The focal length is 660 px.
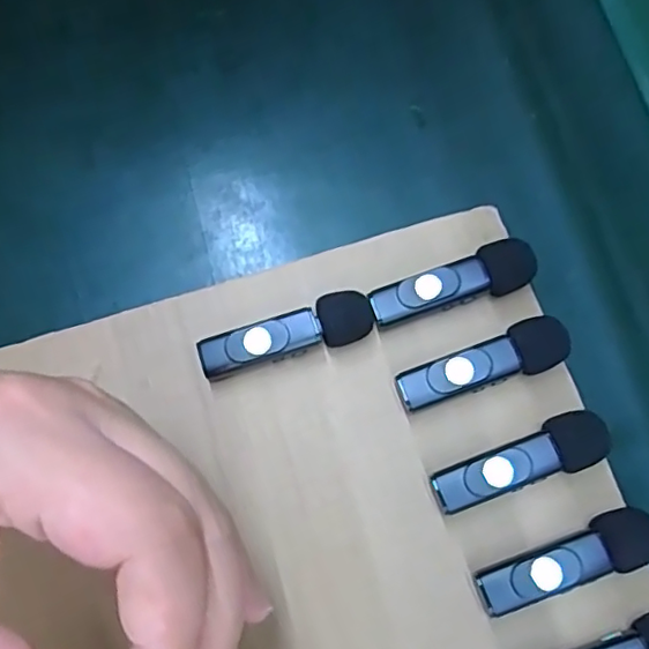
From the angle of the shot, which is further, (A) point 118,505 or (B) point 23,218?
(B) point 23,218

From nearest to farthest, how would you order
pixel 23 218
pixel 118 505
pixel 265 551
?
pixel 118 505
pixel 265 551
pixel 23 218

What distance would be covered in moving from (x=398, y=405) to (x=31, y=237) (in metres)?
0.166

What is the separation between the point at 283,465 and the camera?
0.243 metres

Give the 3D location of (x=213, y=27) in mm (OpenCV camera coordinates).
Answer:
(-51, -137, 305)

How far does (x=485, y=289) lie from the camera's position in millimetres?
251

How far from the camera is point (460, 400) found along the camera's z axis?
0.252 m

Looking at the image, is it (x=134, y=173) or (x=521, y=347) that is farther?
(x=134, y=173)

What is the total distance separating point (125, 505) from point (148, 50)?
0.239 metres

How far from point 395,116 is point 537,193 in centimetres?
6.9

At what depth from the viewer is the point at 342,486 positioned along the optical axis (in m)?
0.241

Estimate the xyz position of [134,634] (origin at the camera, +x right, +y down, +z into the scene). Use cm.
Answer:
(-3.7, 6.1, 13.0)

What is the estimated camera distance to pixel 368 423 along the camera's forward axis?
0.815 feet

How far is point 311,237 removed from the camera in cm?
27.3

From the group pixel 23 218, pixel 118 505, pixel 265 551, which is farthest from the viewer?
pixel 23 218

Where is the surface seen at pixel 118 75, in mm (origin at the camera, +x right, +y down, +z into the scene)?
(-93, -112, 299)

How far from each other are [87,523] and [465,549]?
15.2 cm

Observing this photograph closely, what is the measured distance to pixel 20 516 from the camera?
0.428 feet

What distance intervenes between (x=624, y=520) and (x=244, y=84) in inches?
9.23

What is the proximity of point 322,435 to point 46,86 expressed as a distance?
0.657 ft

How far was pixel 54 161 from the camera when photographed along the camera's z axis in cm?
28.7

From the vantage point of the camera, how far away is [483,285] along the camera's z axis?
0.250m
